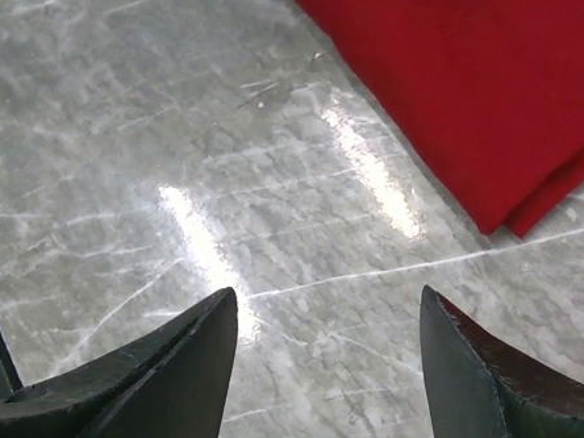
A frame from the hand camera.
As far as I can tell, the fabric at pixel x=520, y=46 is 13 inches from the camera.
Measured left/right from the fingertips, the fabric sits 5 inches right.
